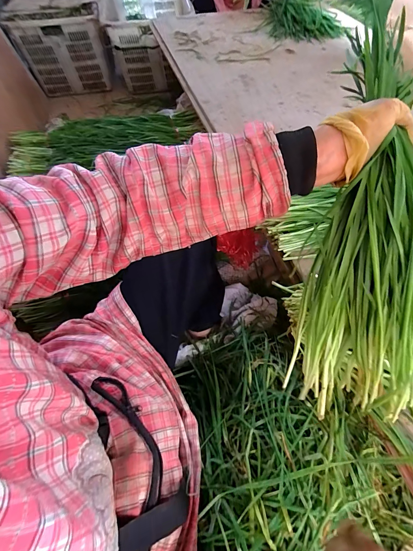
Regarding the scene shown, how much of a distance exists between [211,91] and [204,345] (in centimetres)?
78.5

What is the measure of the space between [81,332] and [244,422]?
320mm

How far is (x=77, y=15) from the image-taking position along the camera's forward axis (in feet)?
3.95

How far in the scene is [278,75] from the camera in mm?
879

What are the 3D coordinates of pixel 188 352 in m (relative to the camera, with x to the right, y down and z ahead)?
(-0.039, 0.183, 0.680)

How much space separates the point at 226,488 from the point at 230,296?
47.6 centimetres

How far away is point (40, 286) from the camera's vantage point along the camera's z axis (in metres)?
0.29

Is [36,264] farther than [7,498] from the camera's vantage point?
Yes

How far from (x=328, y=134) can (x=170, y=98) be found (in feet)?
5.26

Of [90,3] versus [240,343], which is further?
[90,3]

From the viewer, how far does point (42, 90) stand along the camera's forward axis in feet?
4.87

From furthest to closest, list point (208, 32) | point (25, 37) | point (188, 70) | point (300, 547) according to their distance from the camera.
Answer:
point (25, 37), point (208, 32), point (188, 70), point (300, 547)

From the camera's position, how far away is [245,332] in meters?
0.68

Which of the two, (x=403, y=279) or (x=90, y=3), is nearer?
(x=403, y=279)

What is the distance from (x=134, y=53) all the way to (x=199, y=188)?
155.2 cm

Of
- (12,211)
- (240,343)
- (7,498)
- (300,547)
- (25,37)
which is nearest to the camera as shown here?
(7,498)

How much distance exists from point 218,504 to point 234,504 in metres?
0.03

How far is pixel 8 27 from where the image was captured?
1.22 metres

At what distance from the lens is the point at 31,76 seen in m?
1.40

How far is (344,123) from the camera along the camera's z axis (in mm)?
230

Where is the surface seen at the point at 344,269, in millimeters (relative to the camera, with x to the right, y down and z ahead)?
(151, -7, 284)

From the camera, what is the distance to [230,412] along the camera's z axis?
519mm

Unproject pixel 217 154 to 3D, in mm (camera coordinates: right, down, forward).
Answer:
(12, -117, 253)
